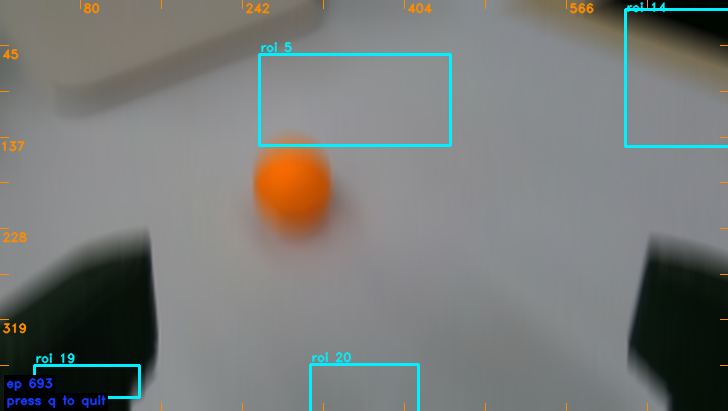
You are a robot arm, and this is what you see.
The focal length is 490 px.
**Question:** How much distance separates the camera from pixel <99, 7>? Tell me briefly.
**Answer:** 301 mm, roughly.

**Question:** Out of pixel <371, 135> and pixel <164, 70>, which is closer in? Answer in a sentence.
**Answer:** That would be pixel <371, 135>.

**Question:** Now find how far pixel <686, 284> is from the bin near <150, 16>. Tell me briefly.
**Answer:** Approximately 346 mm.

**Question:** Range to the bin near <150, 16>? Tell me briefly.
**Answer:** Roughly 325 mm from the viewpoint.

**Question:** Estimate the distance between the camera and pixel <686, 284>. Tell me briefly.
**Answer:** Estimated at 73 mm.

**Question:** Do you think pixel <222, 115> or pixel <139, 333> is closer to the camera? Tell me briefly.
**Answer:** Should be pixel <139, 333>.

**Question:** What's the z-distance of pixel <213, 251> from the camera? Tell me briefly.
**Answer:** About 245 mm from the camera.

